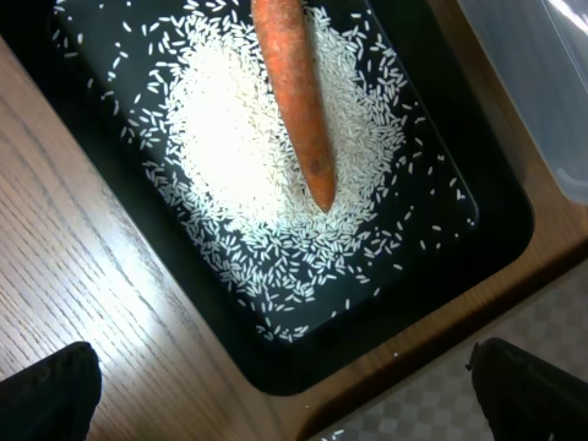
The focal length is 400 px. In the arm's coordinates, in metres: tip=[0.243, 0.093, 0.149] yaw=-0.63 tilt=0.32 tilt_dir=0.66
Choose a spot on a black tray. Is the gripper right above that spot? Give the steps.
Black tray: at (284, 366)
Where the gripper would land: (259, 238)
Gap right in the image ≈ 0.016 m
Gap up in the image ≈ -0.080 m
Image right, in the arm's axes = (cos(yaw), sin(yaw)) = (cos(-0.63), sin(-0.63)) = (0.808, -0.589)
Image up, in the arm's axes = (-sin(yaw), cos(yaw)) = (0.589, 0.808)
Move = gap right · image right + gap up · image up = 0.016 · (0.808, -0.589) + (-0.080) · (0.589, 0.808) = (-0.034, -0.074) m
New position = tip + move = (0.243, 0.093) + (-0.034, -0.074) = (0.209, 0.019) m
Length of the move = √((-0.034)² + (-0.074)²) = 0.081 m
Lined up (within 0.02 m)? 0.081 ≥ 0.02, so no
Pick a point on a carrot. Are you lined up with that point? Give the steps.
Carrot: at (278, 20)
Where the gripper would land: (259, 238)
Gap right in the image ≈ 0.008 m
Gap up in the image ≈ 0.120 m
Image right, in the arm's axes = (cos(yaw), sin(yaw)) = (cos(-0.63), sin(-0.63)) = (0.808, -0.589)
Image up, in the arm's axes = (-sin(yaw), cos(yaw)) = (0.589, 0.808)
Move = gap right · image right + gap up · image up = 0.008 · (0.808, -0.589) + 0.120 · (0.589, 0.808) = (0.077, 0.092) m
New position = tip + move = (0.243, 0.093) + (0.077, 0.092) = (0.320, 0.185) m
Length of the move = √(0.077² + 0.092²) = 0.120 m
Lined up (within 0.02 m)? 0.120 ≥ 0.02, so no
